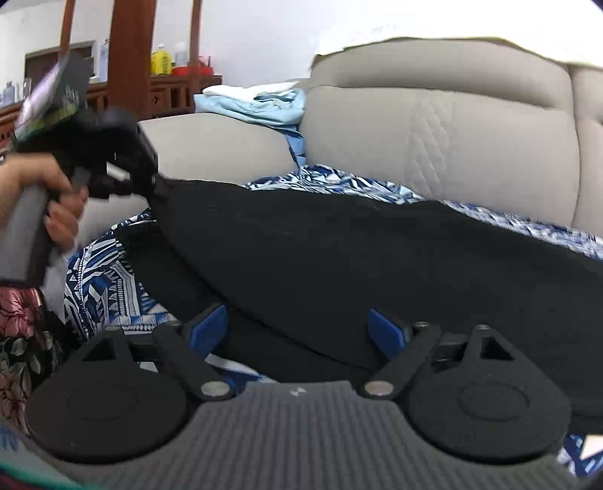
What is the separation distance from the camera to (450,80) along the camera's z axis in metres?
0.451

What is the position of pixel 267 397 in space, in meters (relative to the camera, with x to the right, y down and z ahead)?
(-0.007, 0.034, 0.055)

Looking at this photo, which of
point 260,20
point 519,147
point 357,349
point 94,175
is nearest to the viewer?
point 357,349

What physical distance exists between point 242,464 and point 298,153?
26.72 inches

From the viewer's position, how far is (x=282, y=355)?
0.127 meters

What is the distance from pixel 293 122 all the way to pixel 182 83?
34.08 inches

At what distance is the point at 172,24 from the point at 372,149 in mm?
1457

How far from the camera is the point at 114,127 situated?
0.182 m

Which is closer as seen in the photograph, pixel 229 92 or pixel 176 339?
pixel 176 339

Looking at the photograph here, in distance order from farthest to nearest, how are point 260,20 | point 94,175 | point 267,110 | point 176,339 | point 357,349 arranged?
point 260,20 > point 267,110 > point 94,175 > point 357,349 > point 176,339

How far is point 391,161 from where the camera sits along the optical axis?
51.3 cm

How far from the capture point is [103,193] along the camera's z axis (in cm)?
22.8

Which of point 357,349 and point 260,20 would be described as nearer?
point 357,349

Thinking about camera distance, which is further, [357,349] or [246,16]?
[246,16]

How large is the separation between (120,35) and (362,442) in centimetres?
94.2

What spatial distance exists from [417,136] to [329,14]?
2.213ft

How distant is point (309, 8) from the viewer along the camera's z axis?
0.784 metres

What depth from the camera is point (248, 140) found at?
0.607m

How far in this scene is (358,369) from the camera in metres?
0.117

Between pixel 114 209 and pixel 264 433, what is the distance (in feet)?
1.434

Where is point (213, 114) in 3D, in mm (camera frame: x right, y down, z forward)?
(-215, -319, 620)

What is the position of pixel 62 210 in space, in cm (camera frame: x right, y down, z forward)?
(-19.1, -2.6, 16.5)

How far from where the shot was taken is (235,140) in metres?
0.585
